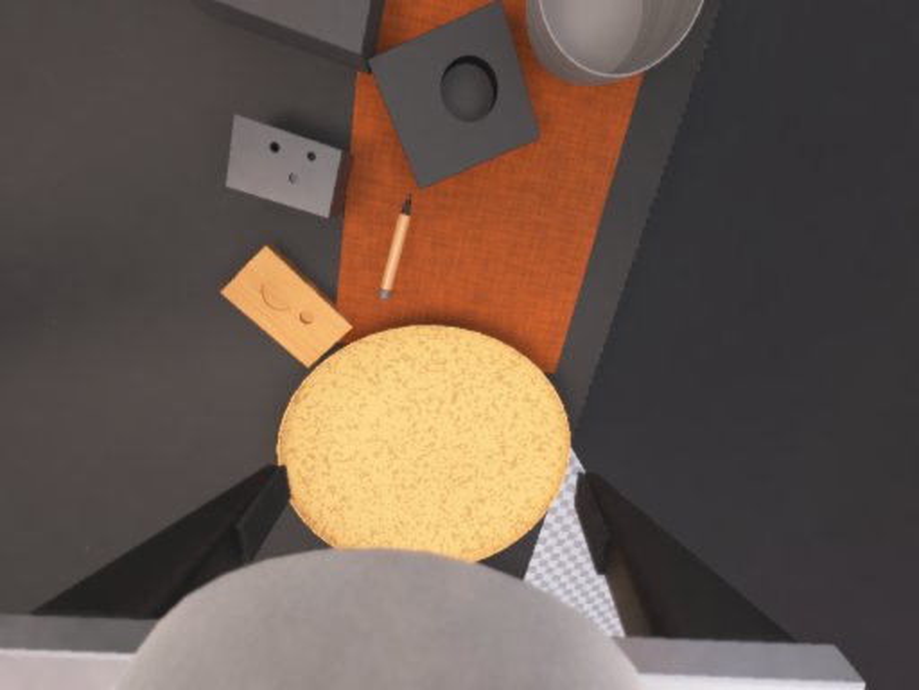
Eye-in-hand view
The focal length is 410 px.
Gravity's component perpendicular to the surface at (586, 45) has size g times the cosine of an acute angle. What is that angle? ~0°
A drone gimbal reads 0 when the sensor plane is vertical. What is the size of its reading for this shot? ~69°
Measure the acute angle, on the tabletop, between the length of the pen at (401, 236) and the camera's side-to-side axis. ~72°
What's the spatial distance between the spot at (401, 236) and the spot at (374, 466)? ~0.224 m
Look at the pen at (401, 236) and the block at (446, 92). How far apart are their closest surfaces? ~0.008 m
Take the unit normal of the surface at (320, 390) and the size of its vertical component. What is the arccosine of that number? ~28°
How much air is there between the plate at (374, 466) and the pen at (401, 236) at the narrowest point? ~0.026 m
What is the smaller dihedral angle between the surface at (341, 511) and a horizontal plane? ~23°
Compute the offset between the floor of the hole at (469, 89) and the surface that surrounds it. ~0.020 m
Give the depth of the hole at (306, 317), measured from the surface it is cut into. ~0.006 m
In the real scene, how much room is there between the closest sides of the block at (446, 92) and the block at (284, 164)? ~0.036 m
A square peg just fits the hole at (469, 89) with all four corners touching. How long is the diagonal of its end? ~0.038 m
